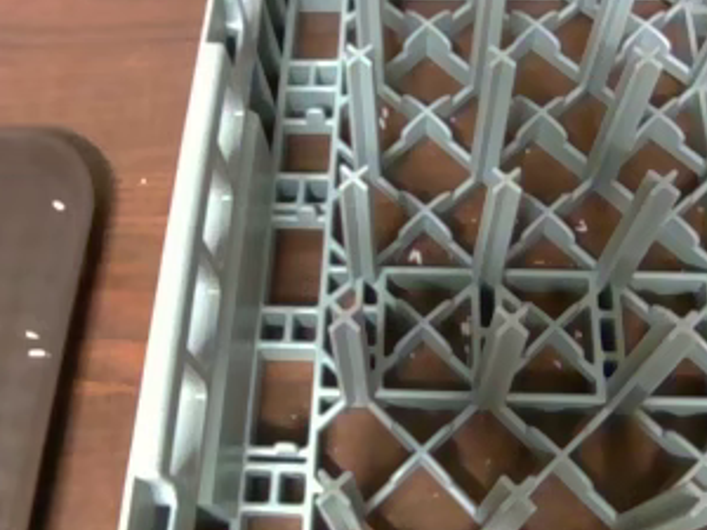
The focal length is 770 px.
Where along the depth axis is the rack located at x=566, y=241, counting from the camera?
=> It's roughly 32.7 cm from the lens.
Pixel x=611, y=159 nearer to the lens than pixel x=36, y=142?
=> yep
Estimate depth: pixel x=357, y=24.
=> 37.6 cm.
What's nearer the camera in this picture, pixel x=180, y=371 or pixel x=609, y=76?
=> It's pixel x=180, y=371.
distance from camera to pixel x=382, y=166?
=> Looks like 35.8 cm.
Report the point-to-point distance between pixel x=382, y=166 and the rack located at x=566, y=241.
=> ~9.1 cm
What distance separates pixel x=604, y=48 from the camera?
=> 35.7 cm, roughly.
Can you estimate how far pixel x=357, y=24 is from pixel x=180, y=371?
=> Close to 21.2 cm.
